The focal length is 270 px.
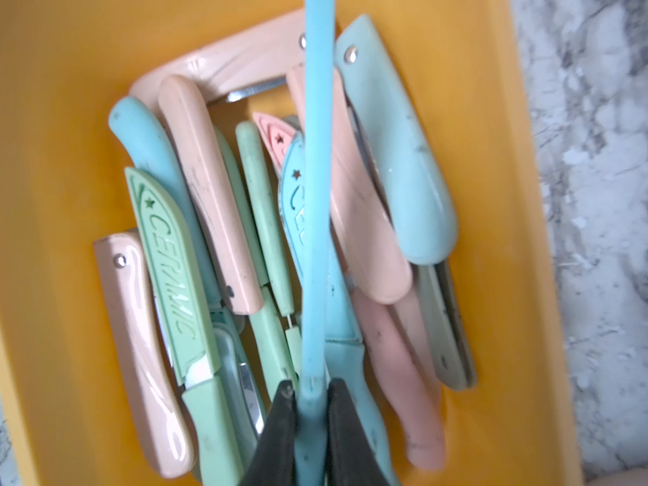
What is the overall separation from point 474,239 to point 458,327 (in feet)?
0.116

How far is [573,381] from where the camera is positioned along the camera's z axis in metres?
0.156

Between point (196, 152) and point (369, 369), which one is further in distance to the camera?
point (369, 369)

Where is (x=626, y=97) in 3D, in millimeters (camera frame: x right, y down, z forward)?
(151, -68, 147)

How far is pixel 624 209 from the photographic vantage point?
0.496 feet

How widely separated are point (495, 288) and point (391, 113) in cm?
7.0

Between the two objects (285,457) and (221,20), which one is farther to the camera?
(221,20)

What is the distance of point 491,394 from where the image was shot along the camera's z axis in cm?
10.6

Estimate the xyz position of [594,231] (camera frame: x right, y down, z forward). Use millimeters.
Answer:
(139, -6, 151)

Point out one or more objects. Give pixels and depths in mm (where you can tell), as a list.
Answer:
- blue fruit knife (316, 189)
- storage box (19, 189): 83 mm

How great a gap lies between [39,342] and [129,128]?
8.0cm

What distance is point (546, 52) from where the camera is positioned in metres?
0.144

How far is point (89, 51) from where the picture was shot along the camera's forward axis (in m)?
0.096

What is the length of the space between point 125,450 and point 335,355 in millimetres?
93

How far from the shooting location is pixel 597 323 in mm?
154

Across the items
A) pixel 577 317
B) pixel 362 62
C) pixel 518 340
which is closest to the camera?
pixel 518 340

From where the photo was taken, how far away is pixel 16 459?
0.075 meters

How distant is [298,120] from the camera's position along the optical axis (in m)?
0.120
